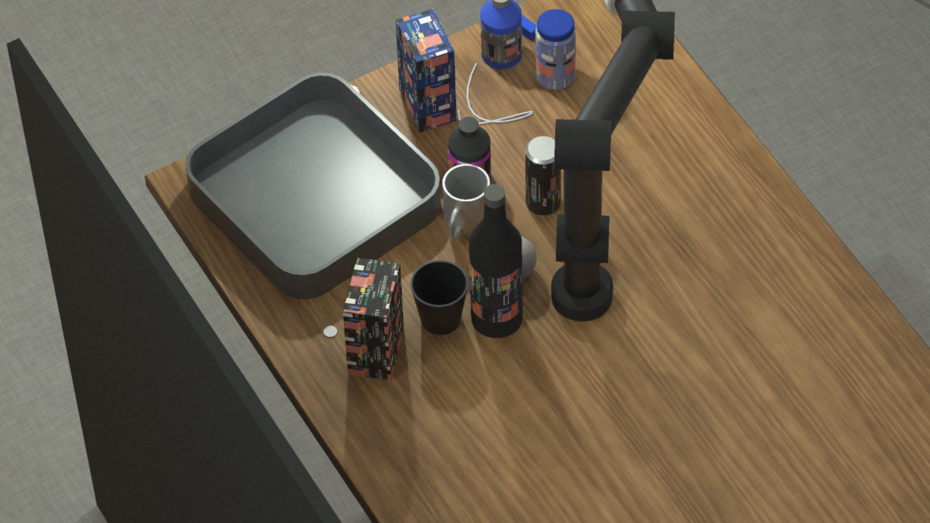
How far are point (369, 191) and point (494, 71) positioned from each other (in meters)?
0.301

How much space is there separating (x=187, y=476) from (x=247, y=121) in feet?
1.852

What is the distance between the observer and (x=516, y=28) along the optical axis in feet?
17.371

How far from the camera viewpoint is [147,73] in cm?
641.7

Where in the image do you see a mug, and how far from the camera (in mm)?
(463, 199), 5198 mm

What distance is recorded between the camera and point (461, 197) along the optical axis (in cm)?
519.4

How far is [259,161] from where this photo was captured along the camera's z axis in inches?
206.91

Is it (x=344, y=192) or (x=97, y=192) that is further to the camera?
(x=344, y=192)

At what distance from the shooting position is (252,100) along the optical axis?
637.4 centimetres

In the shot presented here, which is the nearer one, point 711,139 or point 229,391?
point 229,391

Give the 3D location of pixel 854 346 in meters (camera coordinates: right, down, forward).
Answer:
(0.567, 0.123, 5.036)

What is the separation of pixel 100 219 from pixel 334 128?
0.582 meters

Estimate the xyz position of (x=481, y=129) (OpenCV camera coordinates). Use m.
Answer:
(0.024, -0.197, 5.154)

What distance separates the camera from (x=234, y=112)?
6.359 meters

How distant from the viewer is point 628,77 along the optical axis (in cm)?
478.9

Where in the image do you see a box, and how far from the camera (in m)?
(426, 70), 5.174 m

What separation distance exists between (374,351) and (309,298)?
0.619 ft

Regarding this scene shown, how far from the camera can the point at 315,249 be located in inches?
202.95

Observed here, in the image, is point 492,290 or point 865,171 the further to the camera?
point 865,171
